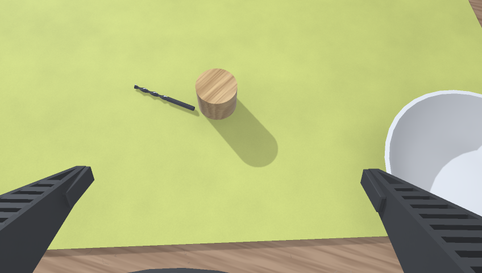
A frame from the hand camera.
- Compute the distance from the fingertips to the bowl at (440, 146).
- roughly 18.6 centimetres
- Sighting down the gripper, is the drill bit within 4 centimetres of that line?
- no
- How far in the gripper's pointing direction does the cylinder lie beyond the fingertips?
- roughly 9.8 centimetres
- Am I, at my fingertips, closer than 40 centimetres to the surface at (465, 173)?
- yes
